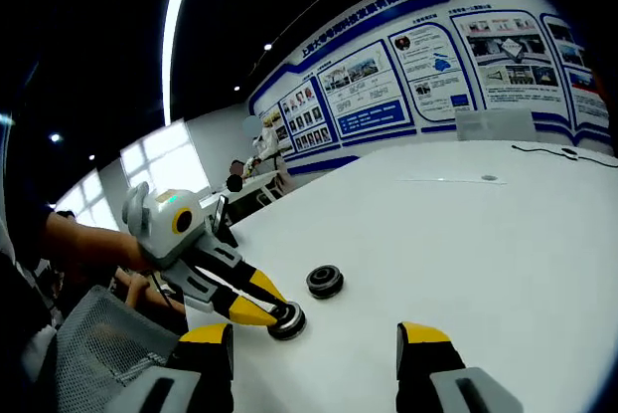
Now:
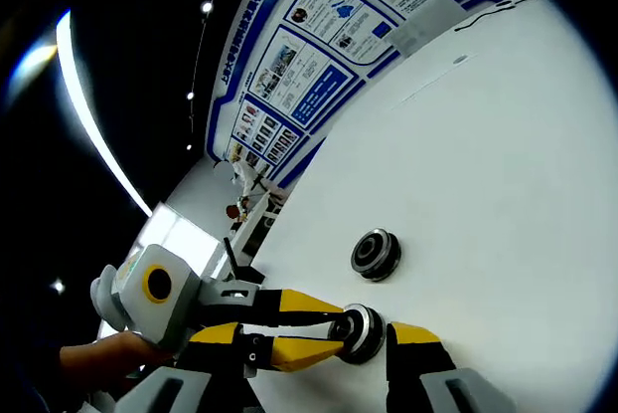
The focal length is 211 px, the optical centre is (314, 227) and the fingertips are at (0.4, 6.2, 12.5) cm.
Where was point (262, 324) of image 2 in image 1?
[230, 283]
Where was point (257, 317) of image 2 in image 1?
[229, 276]
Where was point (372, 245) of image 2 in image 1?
[326, 274]
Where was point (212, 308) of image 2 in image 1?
[203, 253]
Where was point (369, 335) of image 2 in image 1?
[292, 325]
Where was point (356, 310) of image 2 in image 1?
[293, 307]
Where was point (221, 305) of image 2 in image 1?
[211, 255]
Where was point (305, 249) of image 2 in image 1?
[281, 245]
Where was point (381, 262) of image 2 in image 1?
[325, 287]
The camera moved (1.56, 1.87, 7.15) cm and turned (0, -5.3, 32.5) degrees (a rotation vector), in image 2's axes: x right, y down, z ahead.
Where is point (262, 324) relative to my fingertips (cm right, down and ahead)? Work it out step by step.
Match in image 1: (230, 283)
Lens distortion: small
With the camera's turn undone = (230, 283) rotated by (0, 5.3, -32.5) degrees = (293, 312)
Parallax in x = 293 - 262 = 31 px
Pixels from centre = 293 - 314 = -21 px
Depth = (focal length · move right - pixels from centre · move ahead) / parallax = (211 · 1.56 - (-21) · 7.15) / 31 = (329.16 - (-150.15)) / 31 = 479.31 / 31 = 15.5 cm
Right of the camera ≈ -4.3 cm
Down from the camera ≈ 7.9 cm
From the fingertips = (right, down, depth) - fingertips = (-4.3, 7.9, 15.5) - (0.4, 6.2, 12.5) = (-4.7, 1.7, 3.0) cm
Between the fingers? no
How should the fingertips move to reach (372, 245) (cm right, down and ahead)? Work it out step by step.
Match in image 1: (326, 274)
Lens distortion: too large to triangulate
Depth ≈ 17.3 cm
Right of the camera = (x - centre x) · depth / focal length = (372 - 314) · 17.3 / 211 = 4.8 cm
Down from the camera = (y - centre y) · depth / focal length = (245 - 227) · 17.3 / 211 = 1.5 cm
From the fingertips = (right, down, depth) - fingertips = (4.8, 1.5, 17.3) - (0.4, 6.2, 12.5) = (4.4, -4.7, 4.8) cm
Between the fingers? no
